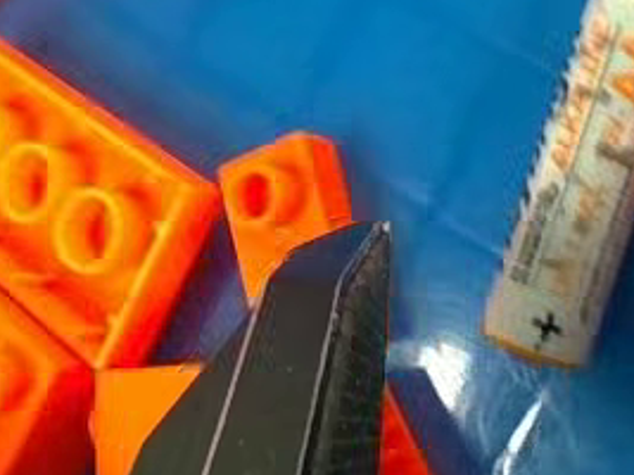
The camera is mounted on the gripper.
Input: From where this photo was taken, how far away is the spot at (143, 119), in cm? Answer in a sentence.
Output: The estimated depth of the spot at (143, 119) from the camera is 15.3 centimetres.
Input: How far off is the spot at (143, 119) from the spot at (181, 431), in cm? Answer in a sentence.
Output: Measured point to point, the spot at (181, 431) and the spot at (143, 119) are 9.0 centimetres apart.
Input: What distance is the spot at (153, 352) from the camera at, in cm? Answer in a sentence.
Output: From the viewpoint of this photo, the spot at (153, 352) is 14.4 centimetres away.
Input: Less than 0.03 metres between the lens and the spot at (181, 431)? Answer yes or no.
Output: No
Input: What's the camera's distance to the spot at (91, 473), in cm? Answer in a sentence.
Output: The spot at (91, 473) sits 14.8 centimetres from the camera.
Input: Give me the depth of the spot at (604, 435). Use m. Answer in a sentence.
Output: The distance from the camera to the spot at (604, 435) is 0.114 metres.
